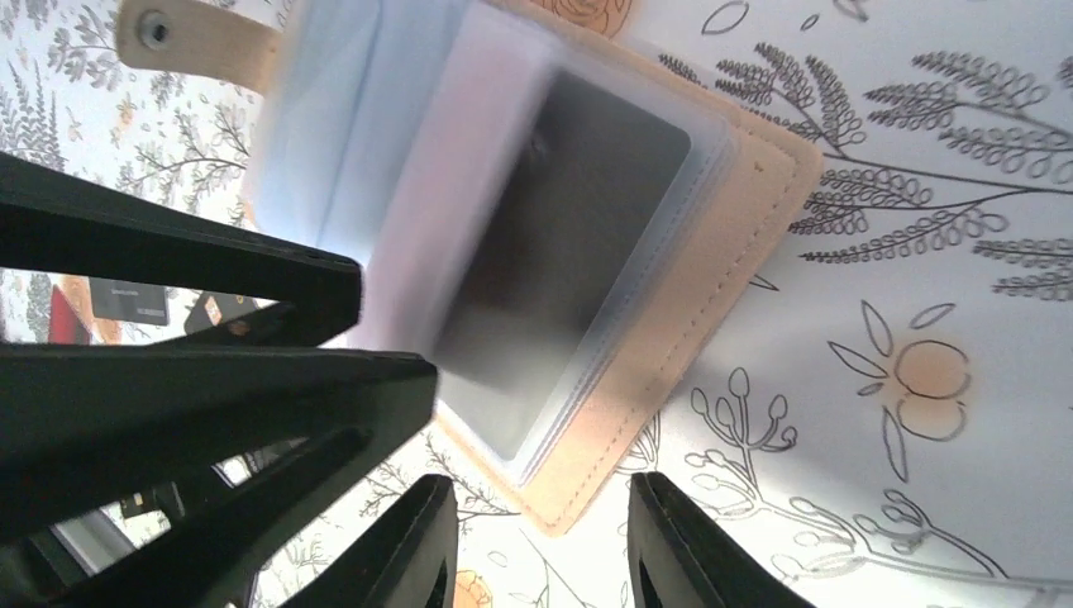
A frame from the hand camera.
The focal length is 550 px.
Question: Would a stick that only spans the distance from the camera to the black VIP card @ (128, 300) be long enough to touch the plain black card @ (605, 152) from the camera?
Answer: yes

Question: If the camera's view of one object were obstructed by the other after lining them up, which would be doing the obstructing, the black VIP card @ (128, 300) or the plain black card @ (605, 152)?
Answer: the plain black card

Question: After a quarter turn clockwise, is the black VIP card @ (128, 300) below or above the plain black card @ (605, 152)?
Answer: above

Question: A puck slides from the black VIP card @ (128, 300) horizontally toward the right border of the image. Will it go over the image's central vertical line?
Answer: yes

